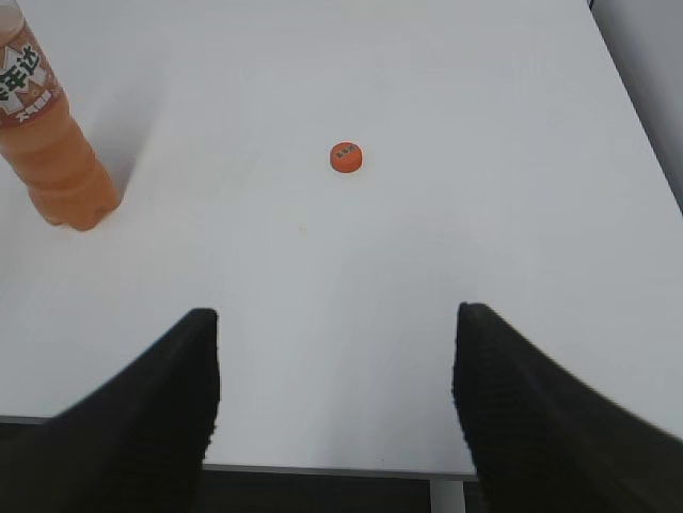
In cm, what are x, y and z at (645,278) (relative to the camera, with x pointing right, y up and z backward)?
(22.9, -3.2, -40.1)

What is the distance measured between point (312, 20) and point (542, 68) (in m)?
0.26

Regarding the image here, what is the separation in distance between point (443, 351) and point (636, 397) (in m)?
0.13

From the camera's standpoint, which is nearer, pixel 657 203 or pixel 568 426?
pixel 568 426

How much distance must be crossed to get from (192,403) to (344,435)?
0.833 ft

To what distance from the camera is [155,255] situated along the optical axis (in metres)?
0.41

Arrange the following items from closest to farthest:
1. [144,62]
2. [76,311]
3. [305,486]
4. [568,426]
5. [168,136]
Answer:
[568,426]
[305,486]
[76,311]
[168,136]
[144,62]

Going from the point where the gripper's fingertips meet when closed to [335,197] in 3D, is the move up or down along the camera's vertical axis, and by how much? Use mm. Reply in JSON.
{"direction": "up", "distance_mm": 59}

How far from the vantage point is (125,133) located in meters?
0.49

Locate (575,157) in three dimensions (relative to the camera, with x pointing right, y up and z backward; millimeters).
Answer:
(208, 71, -473)

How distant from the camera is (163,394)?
8.6 cm

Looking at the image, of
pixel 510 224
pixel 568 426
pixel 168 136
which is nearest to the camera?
pixel 568 426

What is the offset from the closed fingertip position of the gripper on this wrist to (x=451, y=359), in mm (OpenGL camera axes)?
(76, -60, -243)

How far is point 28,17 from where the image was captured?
23.18 inches

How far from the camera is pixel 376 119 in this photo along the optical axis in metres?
0.50

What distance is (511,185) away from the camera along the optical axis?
45.4cm

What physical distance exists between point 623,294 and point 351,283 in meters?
0.20

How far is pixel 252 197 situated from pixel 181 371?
0.36m

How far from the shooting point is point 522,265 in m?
0.41

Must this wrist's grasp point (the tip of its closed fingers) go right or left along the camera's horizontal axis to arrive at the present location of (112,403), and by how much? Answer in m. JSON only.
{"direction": "left", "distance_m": 0.034}

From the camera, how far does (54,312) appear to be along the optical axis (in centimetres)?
38.2

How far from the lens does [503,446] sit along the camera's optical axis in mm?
93

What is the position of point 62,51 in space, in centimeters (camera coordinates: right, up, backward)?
(-29.6, 19.4, -55.4)

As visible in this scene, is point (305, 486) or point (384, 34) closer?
point (305, 486)

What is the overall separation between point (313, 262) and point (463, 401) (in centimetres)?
29.9

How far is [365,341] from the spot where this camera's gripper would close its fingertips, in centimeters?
25.5

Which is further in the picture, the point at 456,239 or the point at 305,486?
the point at 456,239
